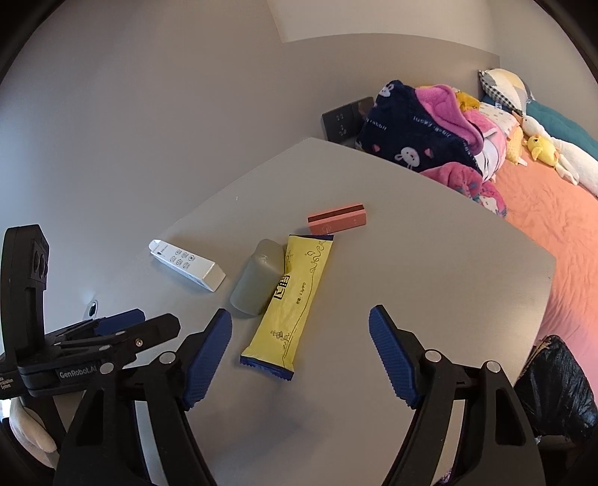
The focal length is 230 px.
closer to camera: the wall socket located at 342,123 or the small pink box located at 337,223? The small pink box
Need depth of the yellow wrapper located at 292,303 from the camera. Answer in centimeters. 18.9 cm
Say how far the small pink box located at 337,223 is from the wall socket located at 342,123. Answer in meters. 0.344 m
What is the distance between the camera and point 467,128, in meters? 0.305 m
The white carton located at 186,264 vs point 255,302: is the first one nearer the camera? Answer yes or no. No
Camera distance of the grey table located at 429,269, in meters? 0.198 m
